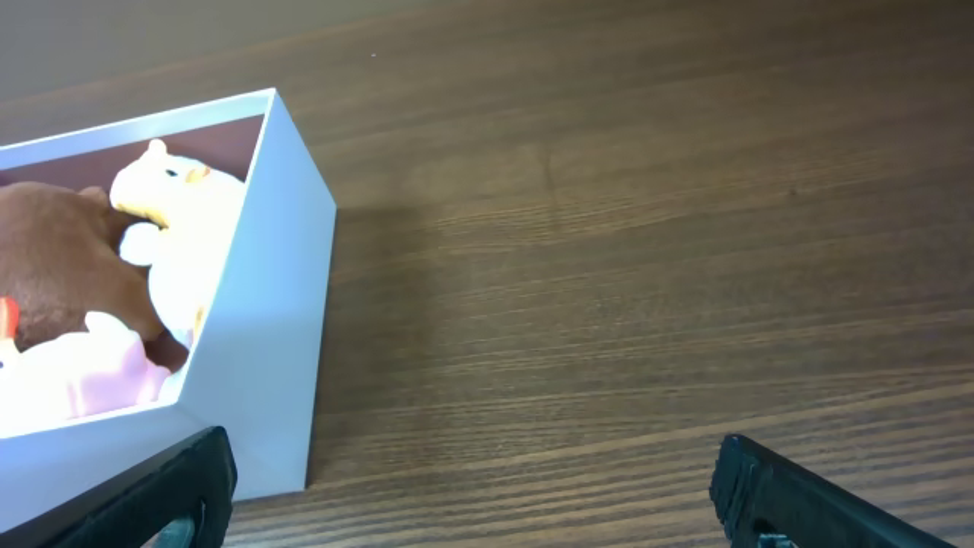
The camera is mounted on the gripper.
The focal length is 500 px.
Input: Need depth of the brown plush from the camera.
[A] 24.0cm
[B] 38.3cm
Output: [A]
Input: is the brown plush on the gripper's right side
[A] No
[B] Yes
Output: [A]
